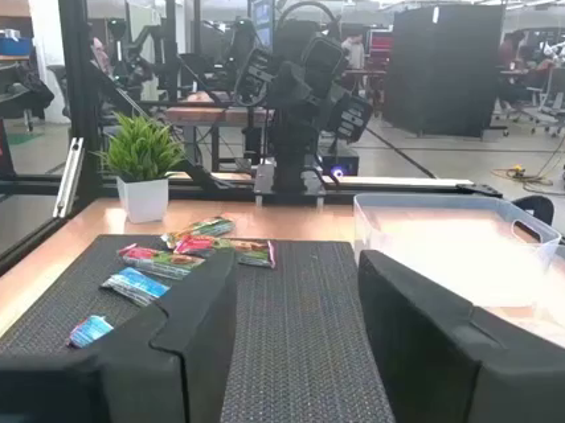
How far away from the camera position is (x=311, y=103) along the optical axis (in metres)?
0.59

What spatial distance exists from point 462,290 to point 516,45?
5.33 metres

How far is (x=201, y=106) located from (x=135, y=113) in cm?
129.2

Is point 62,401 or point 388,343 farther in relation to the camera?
point 388,343

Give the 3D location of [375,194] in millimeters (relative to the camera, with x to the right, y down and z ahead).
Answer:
(153, -28, 718)

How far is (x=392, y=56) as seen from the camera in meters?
5.21

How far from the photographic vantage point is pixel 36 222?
697mm

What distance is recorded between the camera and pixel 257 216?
2.311 ft

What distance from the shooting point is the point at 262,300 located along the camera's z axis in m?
0.48

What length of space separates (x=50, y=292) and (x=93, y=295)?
0.05 metres

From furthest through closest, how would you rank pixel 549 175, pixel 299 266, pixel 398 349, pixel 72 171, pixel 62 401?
1. pixel 549 175
2. pixel 72 171
3. pixel 299 266
4. pixel 398 349
5. pixel 62 401

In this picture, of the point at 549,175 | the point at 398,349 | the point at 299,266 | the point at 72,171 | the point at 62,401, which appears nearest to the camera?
the point at 62,401

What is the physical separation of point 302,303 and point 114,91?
0.49 m

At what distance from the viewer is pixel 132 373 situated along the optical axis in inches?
1.88

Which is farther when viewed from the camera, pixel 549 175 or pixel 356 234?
pixel 549 175

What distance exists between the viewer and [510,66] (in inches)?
196.15

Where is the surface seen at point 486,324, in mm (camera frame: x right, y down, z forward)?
(33, 18, 71)

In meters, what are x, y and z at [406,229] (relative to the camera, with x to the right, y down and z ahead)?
(0.194, 0.028, 0.680)

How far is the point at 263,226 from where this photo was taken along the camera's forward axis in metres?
0.66

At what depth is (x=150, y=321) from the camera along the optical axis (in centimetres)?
6.7

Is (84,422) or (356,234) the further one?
(356,234)
